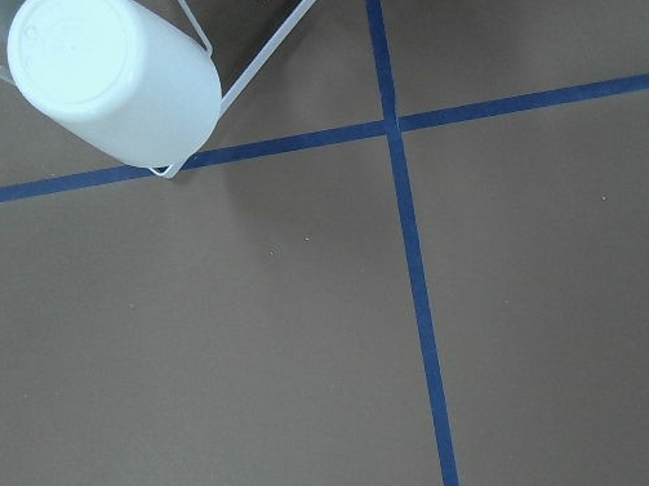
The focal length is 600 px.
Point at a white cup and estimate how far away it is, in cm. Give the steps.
Location: (99, 63)
Opposite edges: (17, 13), (210, 134)
Size in the image = √((210 - 17)² + (134 - 13)²) = 228 px
True size ≈ 9.5 cm
Depth = focal length × true size / size in the image = 600 × 9.5 / 228 = 25.0 cm
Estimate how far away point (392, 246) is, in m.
0.389
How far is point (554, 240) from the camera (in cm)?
38.4
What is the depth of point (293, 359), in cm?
39.5
